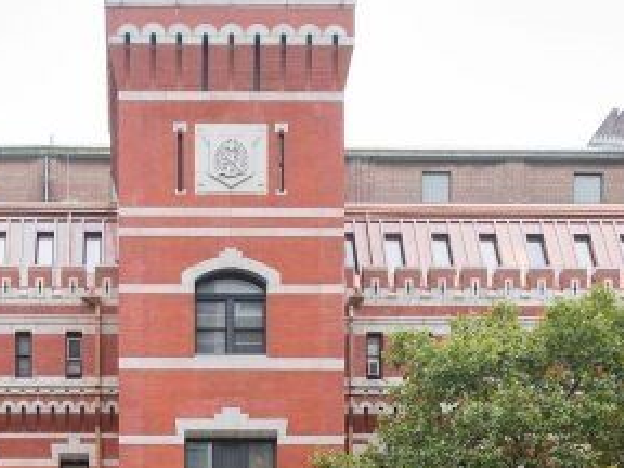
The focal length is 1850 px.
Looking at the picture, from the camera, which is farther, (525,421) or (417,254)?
(417,254)

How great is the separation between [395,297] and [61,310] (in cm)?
935

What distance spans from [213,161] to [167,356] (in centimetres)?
516

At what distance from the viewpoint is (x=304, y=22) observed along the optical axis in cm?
4799

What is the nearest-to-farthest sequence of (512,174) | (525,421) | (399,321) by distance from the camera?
(525,421) < (399,321) < (512,174)

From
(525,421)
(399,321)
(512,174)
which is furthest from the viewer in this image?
(512,174)

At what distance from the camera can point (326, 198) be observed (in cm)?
4780

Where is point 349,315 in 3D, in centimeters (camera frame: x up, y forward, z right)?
(-225, 5140, 105)

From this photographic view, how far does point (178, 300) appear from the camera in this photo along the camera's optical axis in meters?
46.9

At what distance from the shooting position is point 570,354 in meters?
43.7

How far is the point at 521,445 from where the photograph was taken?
43155 millimetres

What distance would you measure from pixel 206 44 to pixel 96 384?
1014 centimetres

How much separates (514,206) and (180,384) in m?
13.8

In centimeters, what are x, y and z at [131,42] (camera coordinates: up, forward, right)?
(488, 4744, -461)

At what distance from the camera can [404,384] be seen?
149ft

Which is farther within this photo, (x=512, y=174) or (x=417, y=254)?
(x=512, y=174)

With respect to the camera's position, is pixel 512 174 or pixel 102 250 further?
pixel 512 174

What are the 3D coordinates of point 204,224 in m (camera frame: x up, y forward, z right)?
(0.25, 47.40, -2.74)

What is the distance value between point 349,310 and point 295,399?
5.27 m

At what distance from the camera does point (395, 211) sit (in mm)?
55229

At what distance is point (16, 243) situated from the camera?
54.1 metres

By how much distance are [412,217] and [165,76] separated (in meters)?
10.7

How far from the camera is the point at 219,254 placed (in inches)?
1857
